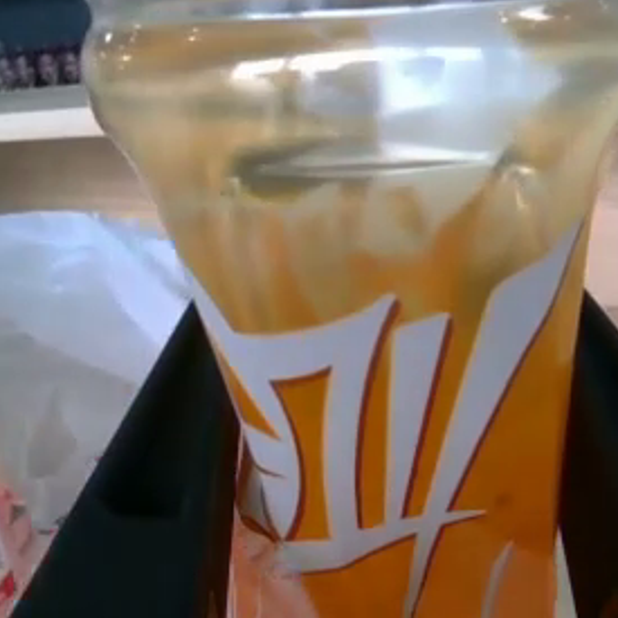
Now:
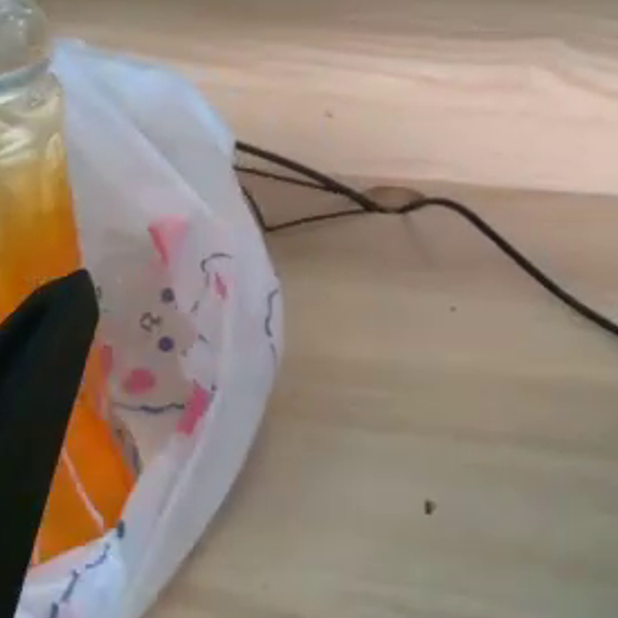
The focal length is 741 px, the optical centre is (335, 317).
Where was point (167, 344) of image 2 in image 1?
hidden
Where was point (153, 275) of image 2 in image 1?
hidden
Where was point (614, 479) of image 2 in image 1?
out of view
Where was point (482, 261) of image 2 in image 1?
hidden
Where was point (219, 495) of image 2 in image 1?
out of view
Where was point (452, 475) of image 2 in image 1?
out of view
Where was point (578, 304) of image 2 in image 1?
out of view
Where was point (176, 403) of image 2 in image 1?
hidden
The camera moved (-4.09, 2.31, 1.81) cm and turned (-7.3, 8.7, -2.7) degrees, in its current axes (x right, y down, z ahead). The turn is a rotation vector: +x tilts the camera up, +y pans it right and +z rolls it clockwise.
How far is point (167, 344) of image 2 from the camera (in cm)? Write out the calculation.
Match in image 1: hidden, so can't triangulate
Depth ≈ 33.8 cm
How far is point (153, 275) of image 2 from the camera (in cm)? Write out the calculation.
Match in image 1: hidden, so can't triangulate
Depth ≈ 33.9 cm
